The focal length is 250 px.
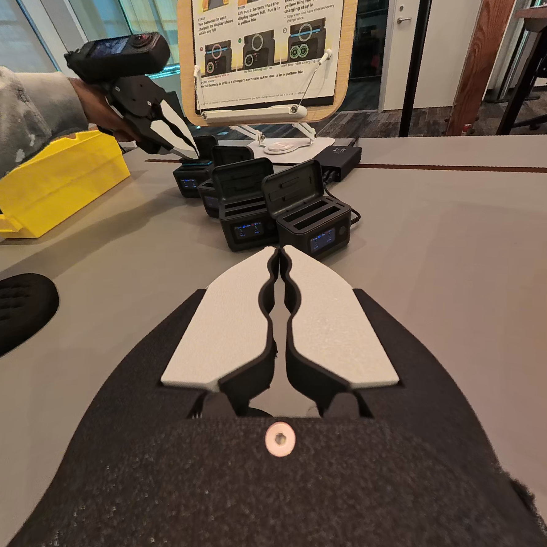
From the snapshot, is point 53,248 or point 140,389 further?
point 53,248

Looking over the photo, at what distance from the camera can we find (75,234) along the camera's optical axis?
0.42 metres

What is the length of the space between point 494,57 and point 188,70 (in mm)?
2473

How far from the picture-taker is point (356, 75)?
11.883 feet

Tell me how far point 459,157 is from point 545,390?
408 mm

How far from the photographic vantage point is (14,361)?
0.806ft

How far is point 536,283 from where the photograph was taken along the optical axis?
0.696 feet

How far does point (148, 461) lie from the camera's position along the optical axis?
4.8 centimetres

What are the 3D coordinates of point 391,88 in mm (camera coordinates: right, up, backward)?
(1548, 2451, -3134)

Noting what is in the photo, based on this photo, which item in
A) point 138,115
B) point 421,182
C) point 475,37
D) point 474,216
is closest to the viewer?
point 474,216

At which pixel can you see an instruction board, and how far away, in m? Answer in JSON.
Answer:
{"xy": [262, 43], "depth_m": 0.405}

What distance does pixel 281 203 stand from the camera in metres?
0.28

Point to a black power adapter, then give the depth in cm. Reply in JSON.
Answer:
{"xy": [340, 155], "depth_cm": 43.2}

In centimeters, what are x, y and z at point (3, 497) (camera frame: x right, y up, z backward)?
(-16.9, -14.0, -16.6)

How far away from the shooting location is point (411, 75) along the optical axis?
116.4 centimetres

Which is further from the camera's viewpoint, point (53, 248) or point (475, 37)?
point (475, 37)

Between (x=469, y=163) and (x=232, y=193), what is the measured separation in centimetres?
38.9

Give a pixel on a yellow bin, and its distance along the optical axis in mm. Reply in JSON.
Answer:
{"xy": [58, 177], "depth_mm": 451}

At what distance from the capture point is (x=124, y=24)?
3.58 m

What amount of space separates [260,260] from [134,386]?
6.6cm
